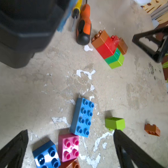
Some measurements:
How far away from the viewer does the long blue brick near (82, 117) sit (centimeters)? Approximately 17.9 centimetres.
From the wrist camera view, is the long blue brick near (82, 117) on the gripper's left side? No.
